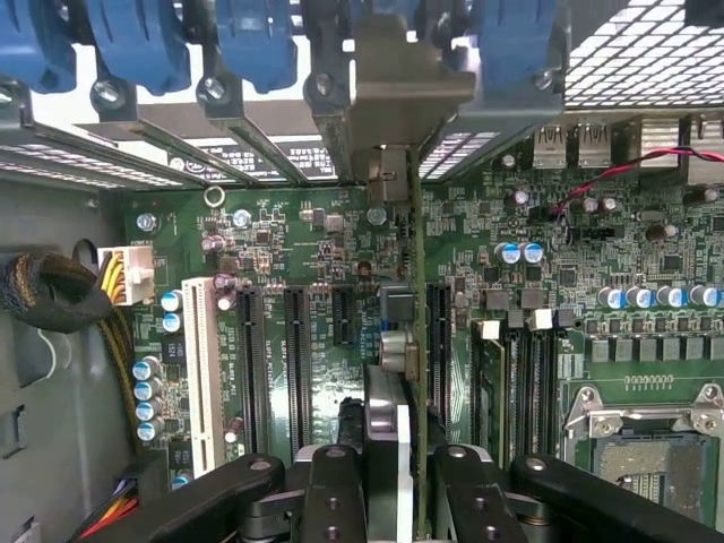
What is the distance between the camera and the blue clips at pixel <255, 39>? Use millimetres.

It's roughly 69 mm from the lens.

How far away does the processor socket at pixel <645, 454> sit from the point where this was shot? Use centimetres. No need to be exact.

Looks like 20 cm.

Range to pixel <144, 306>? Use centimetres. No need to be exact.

Roughly 20 cm from the viewpoint.

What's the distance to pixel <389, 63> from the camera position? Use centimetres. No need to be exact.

Pixel <389, 63> sits about 8 cm away.

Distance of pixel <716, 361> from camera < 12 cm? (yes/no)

No.

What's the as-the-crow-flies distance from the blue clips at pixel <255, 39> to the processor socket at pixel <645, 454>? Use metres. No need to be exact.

The distance is about 0.23 m.

